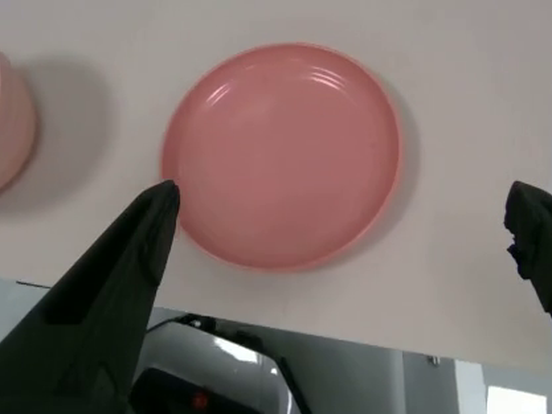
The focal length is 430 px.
depth order the plate at 282,152 vs the spot at 546,345 - farther: The plate at 282,152
the spot at 250,214 camera depth: 0.315 m
the spot at 538,113–the spot at 62,246 distance: 0.361 m
depth at the spot at 519,377: 0.246 m
